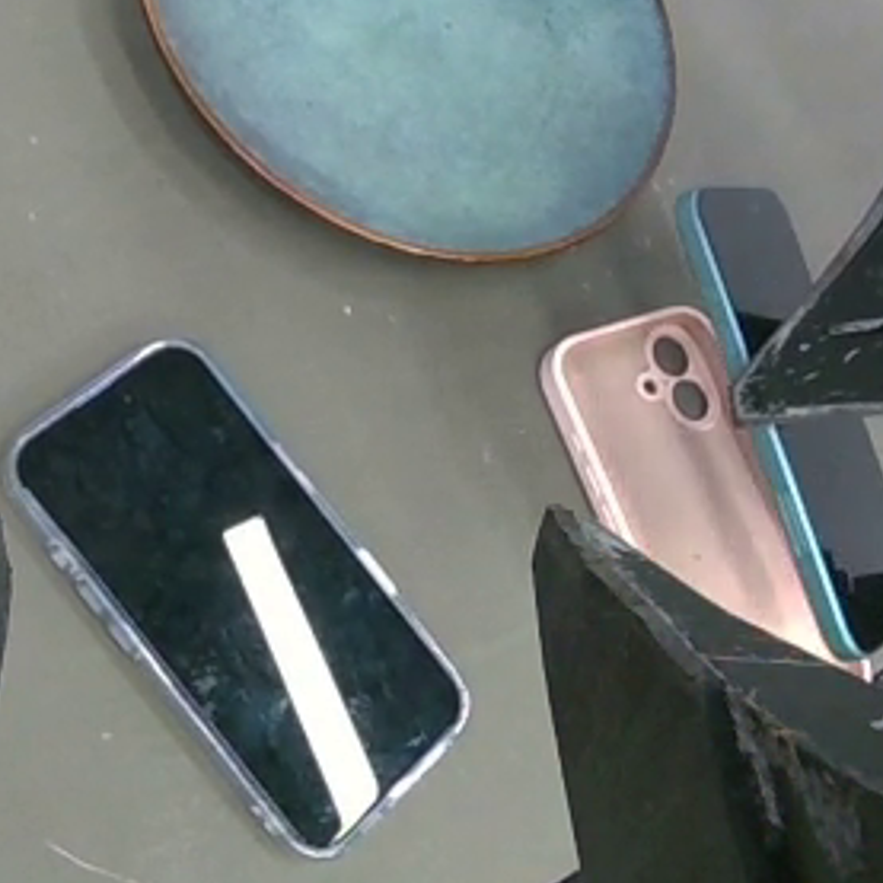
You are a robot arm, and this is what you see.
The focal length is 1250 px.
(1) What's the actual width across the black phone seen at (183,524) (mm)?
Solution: 74
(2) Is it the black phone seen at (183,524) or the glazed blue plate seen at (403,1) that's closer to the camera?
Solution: black phone
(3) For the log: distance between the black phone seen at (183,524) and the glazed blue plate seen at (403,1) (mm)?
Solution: 220
